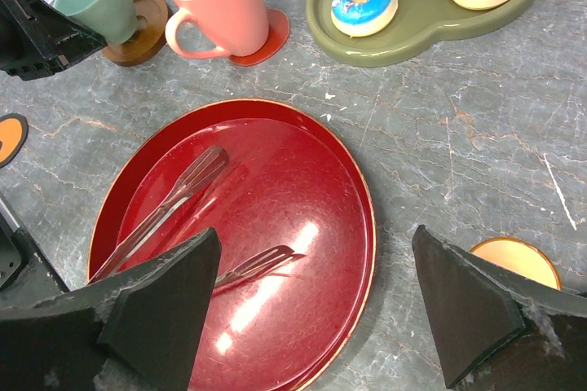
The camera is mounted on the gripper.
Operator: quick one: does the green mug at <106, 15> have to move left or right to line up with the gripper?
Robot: Right
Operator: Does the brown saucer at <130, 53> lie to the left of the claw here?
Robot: Yes
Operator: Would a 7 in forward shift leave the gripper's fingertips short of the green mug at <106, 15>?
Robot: Yes
